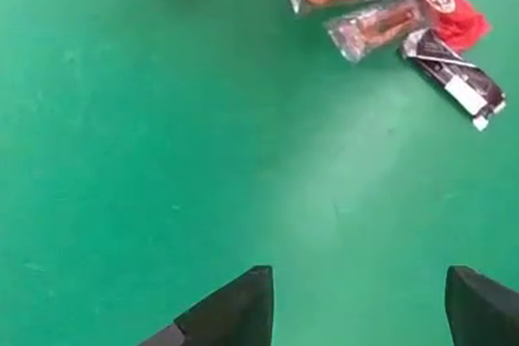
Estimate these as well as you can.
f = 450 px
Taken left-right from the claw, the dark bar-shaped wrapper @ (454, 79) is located 0.083 m to the right.
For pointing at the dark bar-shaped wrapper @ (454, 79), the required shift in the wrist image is up.
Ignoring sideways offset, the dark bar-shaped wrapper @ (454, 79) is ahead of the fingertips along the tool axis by 0.243 m.
